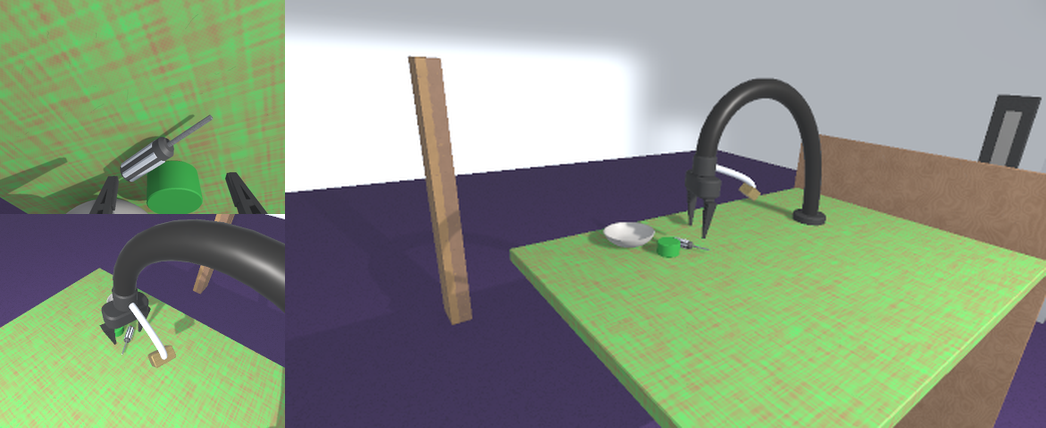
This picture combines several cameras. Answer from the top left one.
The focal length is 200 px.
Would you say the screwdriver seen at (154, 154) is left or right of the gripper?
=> left
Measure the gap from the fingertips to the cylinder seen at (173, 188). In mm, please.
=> 45 mm
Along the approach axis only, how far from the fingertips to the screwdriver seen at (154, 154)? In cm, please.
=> 3 cm
